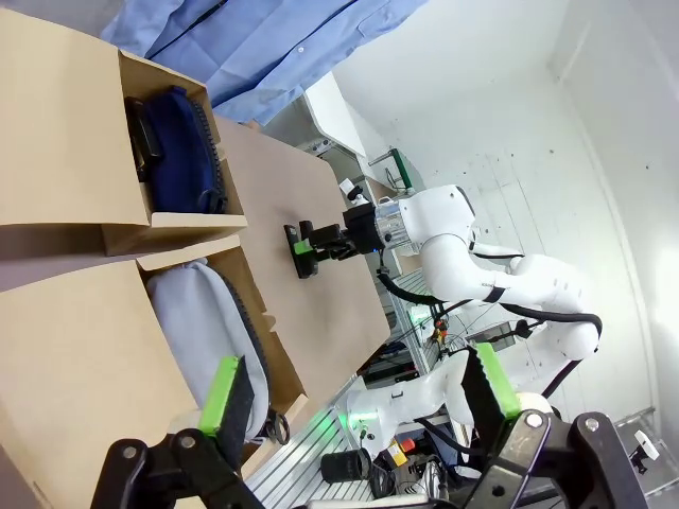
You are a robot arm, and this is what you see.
Between the point at column 566, row 210 and the point at column 383, row 178, which is nearer the lens?
the point at column 383, row 178
Tell me how far it is between the point at column 644, row 318 and the point at column 75, row 257.
about 3.8 m
How far from the camera would you say the point at column 75, row 257 is?
about 0.3 m
Give me the range from the camera to the point at column 79, row 111.
about 0.3 m
Determine whether the point at column 85, row 249 or the point at column 624, row 410 is closer to the camera.
the point at column 85, row 249
Let me know the depth of the point at column 644, row 318.
about 2.7 m
What is the true 3D distance from the point at column 85, row 249 to the point at column 383, row 178?
about 2.1 m
